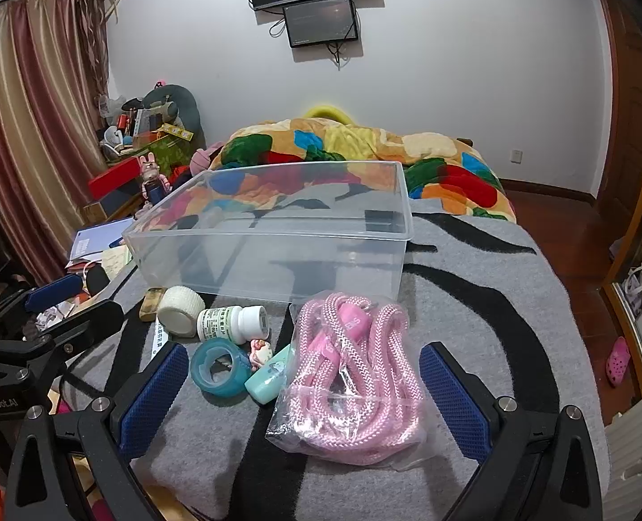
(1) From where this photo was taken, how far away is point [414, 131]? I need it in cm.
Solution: I'd estimate 154.0 cm.
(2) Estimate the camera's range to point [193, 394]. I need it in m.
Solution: About 0.162 m from the camera.
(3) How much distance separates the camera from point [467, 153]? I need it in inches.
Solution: It's about 28.2 in away.
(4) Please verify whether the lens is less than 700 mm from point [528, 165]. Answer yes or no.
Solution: No.
